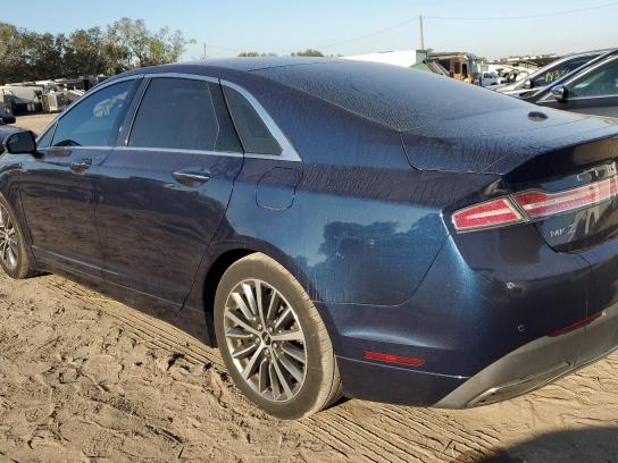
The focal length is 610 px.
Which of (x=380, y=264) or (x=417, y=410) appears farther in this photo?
(x=417, y=410)

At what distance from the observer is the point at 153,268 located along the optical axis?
10.9ft

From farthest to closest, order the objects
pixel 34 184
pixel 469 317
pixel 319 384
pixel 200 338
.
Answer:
pixel 34 184, pixel 200 338, pixel 319 384, pixel 469 317

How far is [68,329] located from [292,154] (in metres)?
2.28

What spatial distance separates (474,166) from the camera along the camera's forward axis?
2175mm

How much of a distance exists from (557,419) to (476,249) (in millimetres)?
1057

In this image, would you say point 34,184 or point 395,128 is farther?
point 34,184

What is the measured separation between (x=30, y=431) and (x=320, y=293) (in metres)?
1.57

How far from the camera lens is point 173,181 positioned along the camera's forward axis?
313cm

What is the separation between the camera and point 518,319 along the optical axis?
2123 mm

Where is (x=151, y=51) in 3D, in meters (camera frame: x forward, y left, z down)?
(68.37, 17.53, -20.08)

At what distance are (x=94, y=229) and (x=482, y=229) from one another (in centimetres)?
251

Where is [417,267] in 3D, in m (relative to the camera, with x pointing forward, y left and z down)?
(2.18, -0.39, 0.13)

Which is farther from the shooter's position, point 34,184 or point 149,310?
point 34,184

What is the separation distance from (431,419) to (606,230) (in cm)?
111

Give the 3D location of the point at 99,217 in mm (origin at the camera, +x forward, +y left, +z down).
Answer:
(3677, 1252, -85)

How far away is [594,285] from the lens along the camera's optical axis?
228cm

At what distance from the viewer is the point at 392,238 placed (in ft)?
7.32

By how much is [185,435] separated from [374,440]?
850 millimetres

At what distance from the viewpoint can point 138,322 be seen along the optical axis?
13.5ft

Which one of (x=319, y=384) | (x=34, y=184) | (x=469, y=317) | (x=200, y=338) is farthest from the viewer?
(x=34, y=184)

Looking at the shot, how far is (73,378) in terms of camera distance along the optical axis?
338cm

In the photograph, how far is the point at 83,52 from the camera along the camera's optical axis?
69.0 metres
